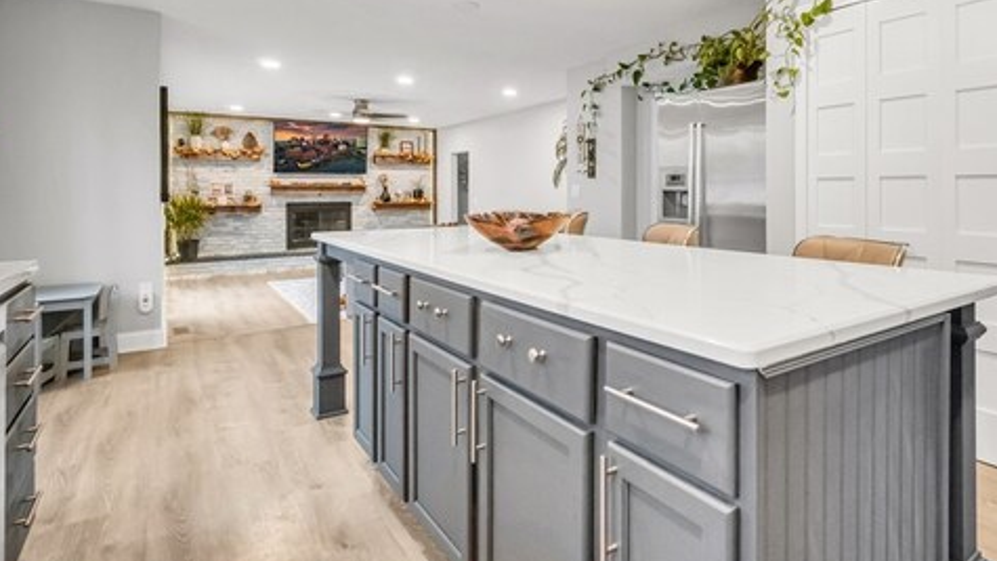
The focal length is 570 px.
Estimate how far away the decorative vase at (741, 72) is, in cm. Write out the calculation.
Opposite edges: (721, 76), (763, 69)
Physical span ≈ 26.5 cm
Apparent span = sqrt((763 - 721)^2 + (76 - 69)^2) = 43 px
Distance from the camera = focal length * physical span / apparent span = 570 * 26.5 / 43 = 351.3 cm
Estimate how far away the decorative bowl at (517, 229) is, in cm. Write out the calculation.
Opposite edges: (467, 219), (566, 219)
Physical span ≈ 33.8 cm
Apparent span = 566 - 467 = 99 px
Distance from the camera = focal length * physical span / apparent span = 570 * 33.8 / 99 = 194.6 cm
